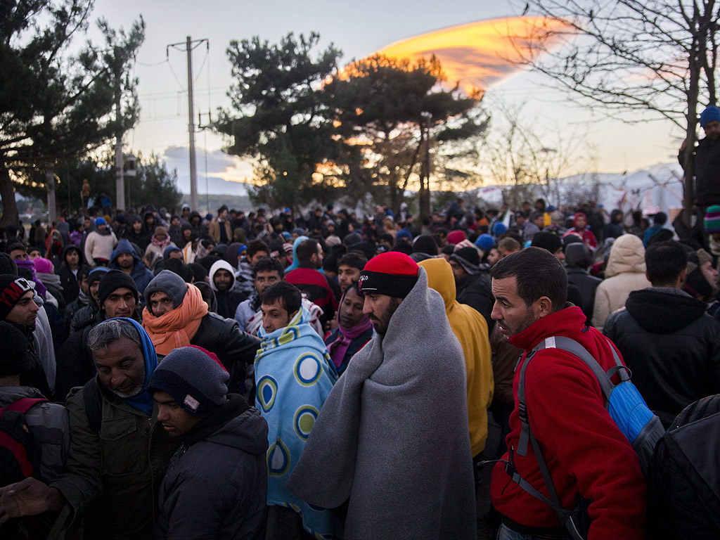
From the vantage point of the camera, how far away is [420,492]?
2.43m

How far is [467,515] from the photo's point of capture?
8.65 feet

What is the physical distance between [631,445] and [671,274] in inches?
79.5

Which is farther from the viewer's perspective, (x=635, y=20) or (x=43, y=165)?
(x=43, y=165)

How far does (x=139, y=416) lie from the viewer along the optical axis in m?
2.46

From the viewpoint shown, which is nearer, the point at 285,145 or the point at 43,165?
the point at 43,165

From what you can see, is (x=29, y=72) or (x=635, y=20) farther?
(x=29, y=72)

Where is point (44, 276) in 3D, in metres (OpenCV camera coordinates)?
(-3.56, 0.08, 5.76)

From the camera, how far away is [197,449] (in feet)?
6.95

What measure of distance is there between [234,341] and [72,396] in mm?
1337

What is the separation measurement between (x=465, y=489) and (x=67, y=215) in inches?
827

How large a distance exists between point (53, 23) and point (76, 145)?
3.17 meters

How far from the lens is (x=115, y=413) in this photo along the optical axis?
2.44 m

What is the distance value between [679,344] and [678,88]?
2.50 metres

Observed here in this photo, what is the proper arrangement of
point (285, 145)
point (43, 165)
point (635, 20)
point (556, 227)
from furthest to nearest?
point (285, 145) > point (43, 165) > point (556, 227) > point (635, 20)

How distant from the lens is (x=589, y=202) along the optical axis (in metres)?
18.7

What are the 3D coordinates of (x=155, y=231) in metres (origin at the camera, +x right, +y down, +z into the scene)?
(-3.65, -0.69, 9.12)

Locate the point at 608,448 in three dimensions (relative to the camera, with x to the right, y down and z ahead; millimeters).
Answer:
(768, 551, 1576)

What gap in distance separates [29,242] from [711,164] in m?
16.3

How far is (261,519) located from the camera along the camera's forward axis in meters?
2.29

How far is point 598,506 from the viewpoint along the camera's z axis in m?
1.53

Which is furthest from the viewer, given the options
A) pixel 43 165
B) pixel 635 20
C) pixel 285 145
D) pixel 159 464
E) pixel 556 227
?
pixel 285 145

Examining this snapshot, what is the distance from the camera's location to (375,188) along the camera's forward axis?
2891 cm
